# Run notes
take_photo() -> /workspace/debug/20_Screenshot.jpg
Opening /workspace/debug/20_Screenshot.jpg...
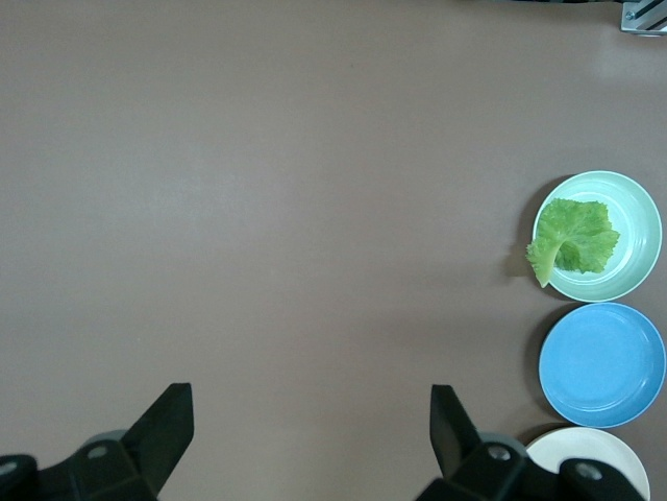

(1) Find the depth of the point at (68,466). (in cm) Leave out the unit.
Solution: 10.2
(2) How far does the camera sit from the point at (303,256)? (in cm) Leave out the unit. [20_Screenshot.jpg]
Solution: 62.2
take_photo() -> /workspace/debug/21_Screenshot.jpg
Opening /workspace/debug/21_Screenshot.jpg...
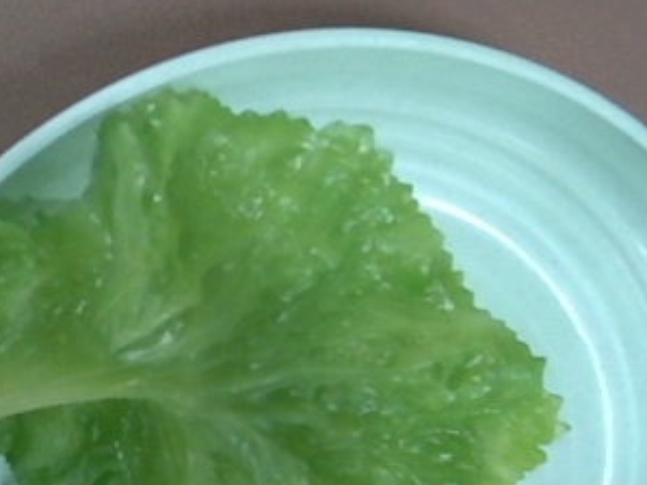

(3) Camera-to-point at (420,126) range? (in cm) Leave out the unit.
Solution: 16.6
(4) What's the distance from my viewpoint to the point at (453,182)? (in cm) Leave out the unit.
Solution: 17.4
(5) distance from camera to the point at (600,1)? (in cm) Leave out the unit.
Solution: 18.7
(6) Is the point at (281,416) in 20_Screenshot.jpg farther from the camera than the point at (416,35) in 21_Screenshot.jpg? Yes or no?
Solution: Yes
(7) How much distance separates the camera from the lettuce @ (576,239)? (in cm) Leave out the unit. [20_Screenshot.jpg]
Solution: 60.6
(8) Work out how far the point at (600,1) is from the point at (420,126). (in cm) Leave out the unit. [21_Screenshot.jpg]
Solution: 5.5
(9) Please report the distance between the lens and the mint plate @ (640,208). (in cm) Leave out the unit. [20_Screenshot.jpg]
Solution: 61.3
